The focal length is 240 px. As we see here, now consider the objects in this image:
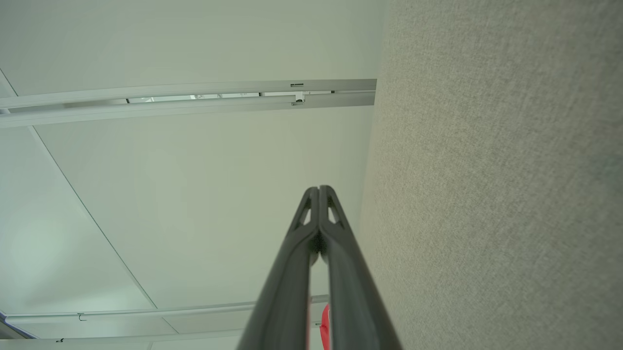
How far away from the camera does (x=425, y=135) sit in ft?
0.760

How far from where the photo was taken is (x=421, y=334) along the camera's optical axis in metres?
0.251

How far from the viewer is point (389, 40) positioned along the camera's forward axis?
0.329 meters

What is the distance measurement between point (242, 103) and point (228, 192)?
315 millimetres

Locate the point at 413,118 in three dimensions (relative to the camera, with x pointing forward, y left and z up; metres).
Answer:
(0.255, -0.109, 0.059)

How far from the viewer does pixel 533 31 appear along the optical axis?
123mm

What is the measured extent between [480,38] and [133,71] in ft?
2.471

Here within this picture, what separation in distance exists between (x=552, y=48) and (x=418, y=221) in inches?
6.86

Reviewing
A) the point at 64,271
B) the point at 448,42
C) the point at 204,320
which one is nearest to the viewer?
the point at 448,42

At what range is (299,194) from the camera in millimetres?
844

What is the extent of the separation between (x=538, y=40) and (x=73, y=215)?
1166mm

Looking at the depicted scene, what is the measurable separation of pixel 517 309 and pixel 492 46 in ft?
0.541

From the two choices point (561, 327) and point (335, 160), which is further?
point (335, 160)

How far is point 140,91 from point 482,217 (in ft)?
2.539

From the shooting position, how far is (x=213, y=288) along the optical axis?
107.9 centimetres

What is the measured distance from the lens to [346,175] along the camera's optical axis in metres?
0.820

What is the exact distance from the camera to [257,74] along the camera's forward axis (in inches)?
25.14

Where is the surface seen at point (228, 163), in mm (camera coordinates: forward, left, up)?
(762, 263, 33)

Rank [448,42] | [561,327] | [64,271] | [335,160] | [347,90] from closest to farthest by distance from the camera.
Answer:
[561,327]
[448,42]
[347,90]
[335,160]
[64,271]

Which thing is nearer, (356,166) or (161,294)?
(356,166)

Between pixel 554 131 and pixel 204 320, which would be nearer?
pixel 554 131

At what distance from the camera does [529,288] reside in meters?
0.133

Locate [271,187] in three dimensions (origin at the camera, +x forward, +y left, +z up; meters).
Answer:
(0.826, 0.136, -0.046)
